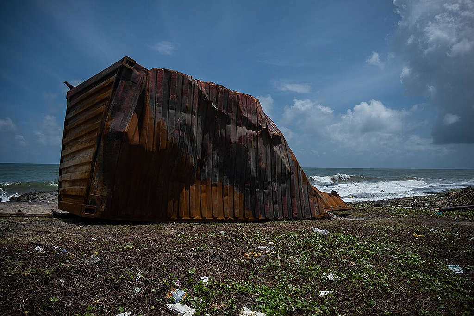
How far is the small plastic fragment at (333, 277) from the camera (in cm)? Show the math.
Opposite edges: (326, 276), (339, 278)
Real span ~ 19.9 cm
Span in pixels = sqrt((339 - 326)**2 + (278 - 276)**2) = 13 px
Focal length ~ 270 px
Depth = focal length * real span / span in pixels = 270 * 19.9 / 13 = 413.3 cm
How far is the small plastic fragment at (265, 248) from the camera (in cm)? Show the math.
Opposite edges: (255, 248), (274, 248)
Real span ~ 36.4 cm
Span in pixels = 274 - 255 = 19 px
Depth = focal length * real span / span in pixels = 270 * 36.4 / 19 = 517.3 cm
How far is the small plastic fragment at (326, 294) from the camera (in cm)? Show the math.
Opposite edges: (318, 294), (333, 292)
Real span ~ 21.3 cm
Span in pixels = sqrt((333 - 318)**2 + (294 - 292)**2) = 15 px
Depth = focal length * real span / span in pixels = 270 * 21.3 / 15 = 383.4 cm
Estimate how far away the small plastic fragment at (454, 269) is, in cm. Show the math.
Opposite edges: (446, 265), (464, 272)
Real span ~ 34.0 cm
Span in pixels = sqrt((464 - 446)**2 + (272 - 265)**2) = 19 px
Depth = focal length * real span / span in pixels = 270 * 34.0 / 19 = 483.2 cm
